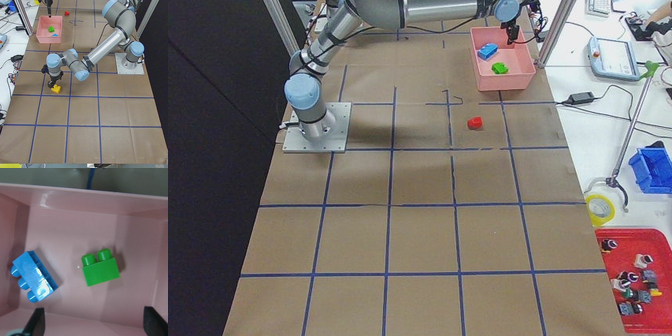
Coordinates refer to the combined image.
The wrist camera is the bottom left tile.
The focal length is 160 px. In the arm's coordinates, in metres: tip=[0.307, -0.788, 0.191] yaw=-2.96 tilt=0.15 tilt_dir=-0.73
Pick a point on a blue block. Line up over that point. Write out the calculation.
Blue block: pixel (34, 281)
Where the gripper would land: (95, 285)
Error right in the image ≈ -0.117 m
Error up in the image ≈ 0.008 m
Image right, in the arm's axes = (cos(yaw), sin(yaw)) = (cos(-2.96), sin(-2.96)) = (-0.984, -0.181)
Image up, in the arm's axes = (-sin(yaw), cos(yaw)) = (0.181, -0.984)
Move = error right · image right + error up · image up = -0.117 · (-0.984, -0.181) + 0.008 · (0.181, -0.984) = (0.117, 0.013) m
Target = tip + move = (0.307, -0.788) + (0.117, 0.013) = (0.424, -0.775) m
Length of the move = √(0.117² + 0.013²) = 0.118 m
Lined up already (within 0.02 m)? 0.118 ≥ 0.02, so no
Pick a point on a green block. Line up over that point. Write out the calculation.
Green block: pixel (100, 269)
Where the gripper would land: (95, 285)
Error right in the image ≈ 0.010 m
Error up in the image ≈ 0.029 m
Image right, in the arm's axes = (cos(yaw), sin(yaw)) = (cos(-2.96), sin(-2.96)) = (-0.984, -0.181)
Image up, in the arm's axes = (-sin(yaw), cos(yaw)) = (0.181, -0.984)
Move = error right · image right + error up · image up = 0.010 · (-0.984, -0.181) + 0.029 · (0.181, -0.984) = (-0.005, -0.030) m
Target = tip + move = (0.307, -0.788) + (-0.005, -0.030) = (0.302, -0.818) m
Length of the move = √((-0.005)² + (-0.030)²) = 0.030 m
Lined up already (within 0.02 m)? 0.030 ≥ 0.02, so no
